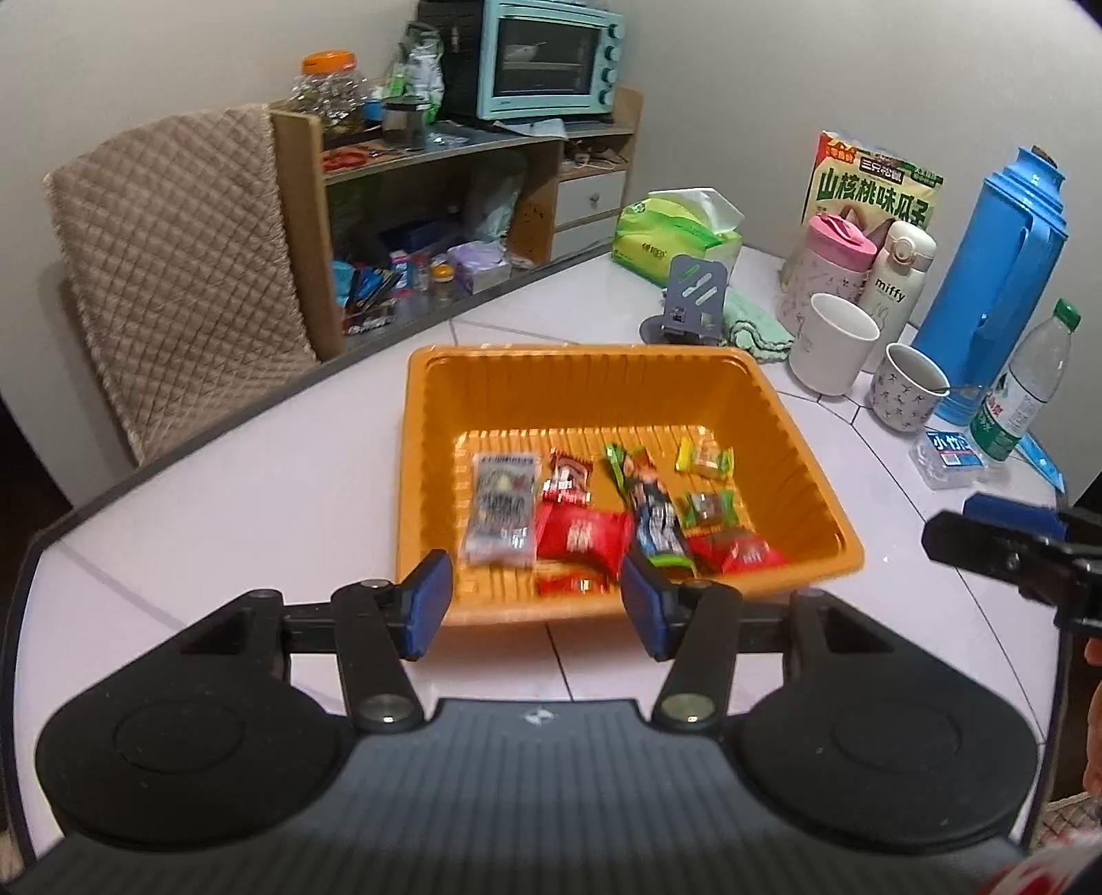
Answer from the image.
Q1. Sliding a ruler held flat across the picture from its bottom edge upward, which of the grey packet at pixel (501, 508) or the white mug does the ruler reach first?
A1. the grey packet

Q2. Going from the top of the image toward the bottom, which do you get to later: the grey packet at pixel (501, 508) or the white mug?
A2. the grey packet

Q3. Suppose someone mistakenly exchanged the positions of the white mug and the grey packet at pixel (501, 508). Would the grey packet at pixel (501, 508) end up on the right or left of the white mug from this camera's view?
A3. right

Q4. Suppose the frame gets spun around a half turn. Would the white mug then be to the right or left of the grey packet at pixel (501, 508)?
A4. left

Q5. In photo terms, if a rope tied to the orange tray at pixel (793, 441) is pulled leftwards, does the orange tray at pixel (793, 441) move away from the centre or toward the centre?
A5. toward the centre

